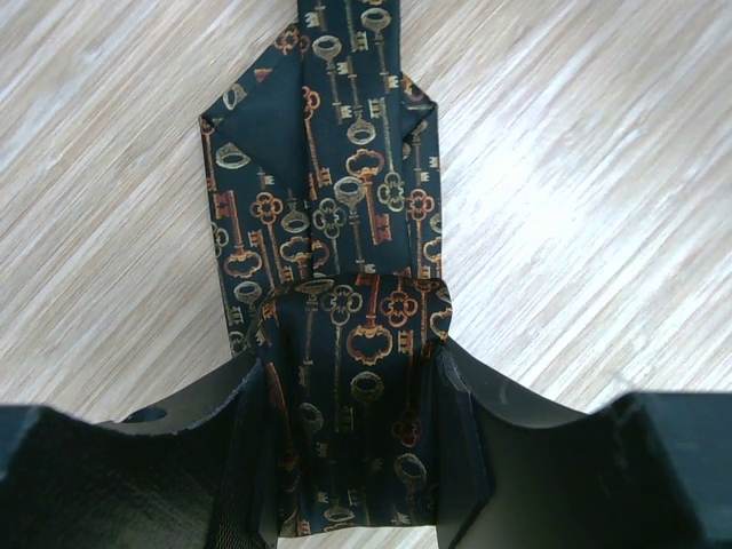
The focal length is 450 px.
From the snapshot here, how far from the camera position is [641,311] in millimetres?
169

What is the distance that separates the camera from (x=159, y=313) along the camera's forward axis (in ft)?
0.521

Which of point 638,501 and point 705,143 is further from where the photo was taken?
point 705,143

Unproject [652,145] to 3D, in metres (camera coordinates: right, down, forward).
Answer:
(0.106, -0.049, 0.165)

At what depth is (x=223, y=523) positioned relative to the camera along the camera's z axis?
72 mm

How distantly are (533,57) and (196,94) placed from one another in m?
0.120

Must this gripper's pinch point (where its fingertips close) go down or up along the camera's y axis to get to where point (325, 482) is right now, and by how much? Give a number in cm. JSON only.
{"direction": "down", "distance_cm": 3.7}

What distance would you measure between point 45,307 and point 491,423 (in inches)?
6.27

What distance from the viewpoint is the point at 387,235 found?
15.0 centimetres

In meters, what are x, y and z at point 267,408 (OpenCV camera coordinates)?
(-0.023, 0.030, 0.103)

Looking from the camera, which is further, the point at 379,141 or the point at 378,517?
the point at 379,141

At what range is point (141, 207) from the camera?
0.156 meters

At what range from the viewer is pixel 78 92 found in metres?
0.152

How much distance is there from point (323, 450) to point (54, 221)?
0.403 feet

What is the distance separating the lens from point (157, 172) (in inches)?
6.12

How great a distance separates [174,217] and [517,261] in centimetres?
12.4

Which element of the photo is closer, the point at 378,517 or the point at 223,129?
the point at 378,517

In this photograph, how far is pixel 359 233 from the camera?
0.492 feet

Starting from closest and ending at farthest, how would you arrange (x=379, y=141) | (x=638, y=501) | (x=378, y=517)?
1. (x=638, y=501)
2. (x=378, y=517)
3. (x=379, y=141)

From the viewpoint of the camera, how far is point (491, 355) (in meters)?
0.167

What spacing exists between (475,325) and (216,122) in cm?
11.6

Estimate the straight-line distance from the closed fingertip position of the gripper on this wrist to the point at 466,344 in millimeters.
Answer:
44

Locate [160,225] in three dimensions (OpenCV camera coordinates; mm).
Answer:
(-72, -18, 157)

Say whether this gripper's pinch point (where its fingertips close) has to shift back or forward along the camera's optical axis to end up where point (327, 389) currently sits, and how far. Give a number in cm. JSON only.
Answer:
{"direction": "back", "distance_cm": 3.7}

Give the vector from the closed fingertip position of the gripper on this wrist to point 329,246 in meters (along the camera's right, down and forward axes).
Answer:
(-0.009, -0.028, 0.001)

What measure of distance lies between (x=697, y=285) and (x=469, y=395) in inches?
5.43

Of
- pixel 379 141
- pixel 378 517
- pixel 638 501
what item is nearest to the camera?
pixel 638 501
